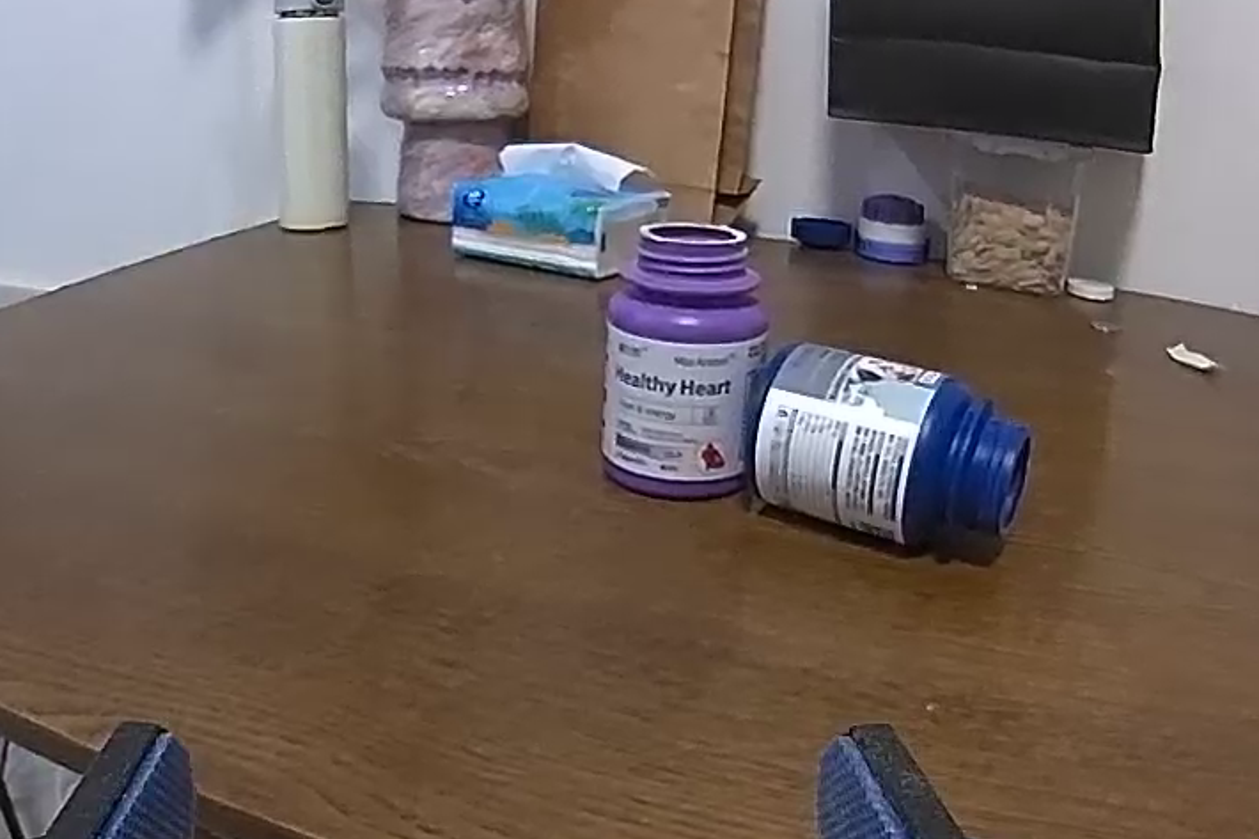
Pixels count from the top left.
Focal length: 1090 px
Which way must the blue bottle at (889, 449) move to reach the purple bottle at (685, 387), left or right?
left
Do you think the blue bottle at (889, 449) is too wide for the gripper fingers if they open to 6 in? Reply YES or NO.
NO
